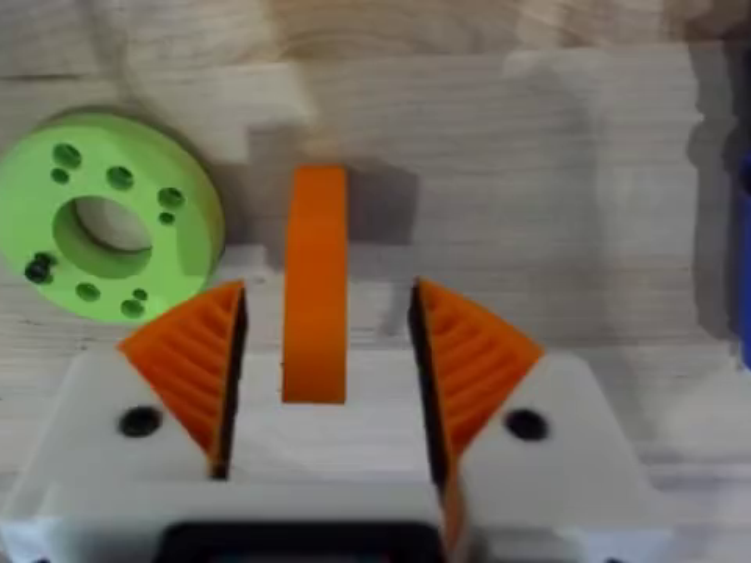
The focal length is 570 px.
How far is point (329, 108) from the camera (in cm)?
21.0
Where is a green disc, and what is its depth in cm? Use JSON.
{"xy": [96, 155], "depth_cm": 20.1}
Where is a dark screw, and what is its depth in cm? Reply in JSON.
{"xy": [141, 421], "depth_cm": 12.3}
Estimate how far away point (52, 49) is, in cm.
20.2
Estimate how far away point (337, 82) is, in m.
0.205
